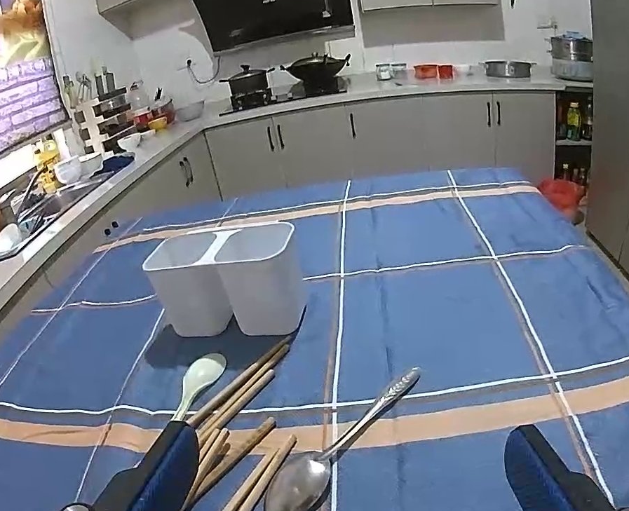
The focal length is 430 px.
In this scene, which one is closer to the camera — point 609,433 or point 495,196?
point 609,433

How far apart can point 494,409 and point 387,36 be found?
2653 millimetres

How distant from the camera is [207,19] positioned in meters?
2.313

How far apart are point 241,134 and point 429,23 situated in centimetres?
136.5

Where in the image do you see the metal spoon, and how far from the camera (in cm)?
(320,467), 26.6 cm

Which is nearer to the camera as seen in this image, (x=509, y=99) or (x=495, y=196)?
(x=495, y=196)

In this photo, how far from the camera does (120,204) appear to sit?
1421mm

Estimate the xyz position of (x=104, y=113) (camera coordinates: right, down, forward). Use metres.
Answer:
(-1.090, -0.760, 1.964)

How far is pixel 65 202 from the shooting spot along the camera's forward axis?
1.378 meters

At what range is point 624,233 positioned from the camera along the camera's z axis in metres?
1.565

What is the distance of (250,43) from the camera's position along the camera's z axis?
244.6cm

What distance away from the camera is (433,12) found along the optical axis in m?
2.339

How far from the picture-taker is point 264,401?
0.351 meters

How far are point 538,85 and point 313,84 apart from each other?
1.277 metres

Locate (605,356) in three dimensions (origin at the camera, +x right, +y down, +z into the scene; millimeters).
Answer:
(254, 82, 307)

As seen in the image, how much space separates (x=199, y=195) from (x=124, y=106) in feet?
2.204

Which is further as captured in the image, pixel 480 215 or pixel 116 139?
pixel 116 139

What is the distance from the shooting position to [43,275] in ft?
3.241
